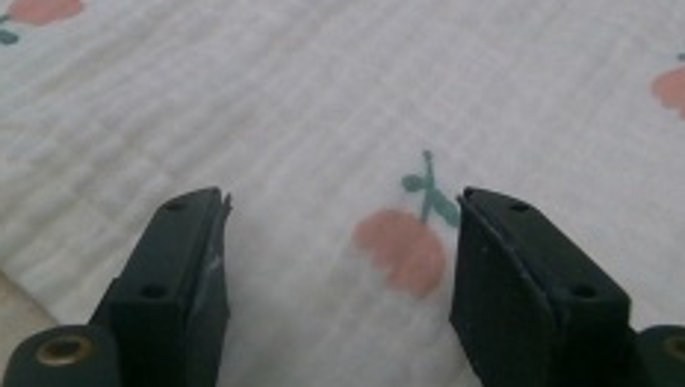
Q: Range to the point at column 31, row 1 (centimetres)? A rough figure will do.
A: Depth: 14 cm.
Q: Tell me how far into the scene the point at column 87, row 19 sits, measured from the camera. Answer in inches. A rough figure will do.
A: 5 in, roughly.
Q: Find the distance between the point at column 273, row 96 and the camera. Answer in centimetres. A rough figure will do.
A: Its depth is about 13 cm.
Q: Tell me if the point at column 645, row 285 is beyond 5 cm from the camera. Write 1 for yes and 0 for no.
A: 1
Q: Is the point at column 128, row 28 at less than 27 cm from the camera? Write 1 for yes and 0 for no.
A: 1
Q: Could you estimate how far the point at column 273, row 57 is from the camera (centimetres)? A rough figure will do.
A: Roughly 14 cm from the viewpoint.
